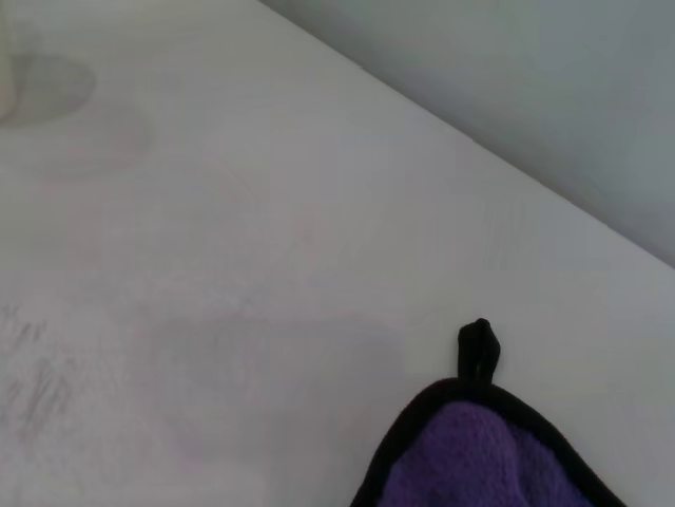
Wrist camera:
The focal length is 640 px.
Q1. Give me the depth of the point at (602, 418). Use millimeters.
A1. 281 mm

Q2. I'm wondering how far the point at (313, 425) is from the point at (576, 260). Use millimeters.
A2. 175 mm

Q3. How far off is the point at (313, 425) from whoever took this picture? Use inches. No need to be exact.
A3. 10 in

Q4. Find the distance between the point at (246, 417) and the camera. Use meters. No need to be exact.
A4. 0.25 m

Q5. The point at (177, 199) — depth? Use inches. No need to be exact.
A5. 12 in

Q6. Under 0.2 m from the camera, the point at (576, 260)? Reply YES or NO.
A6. NO

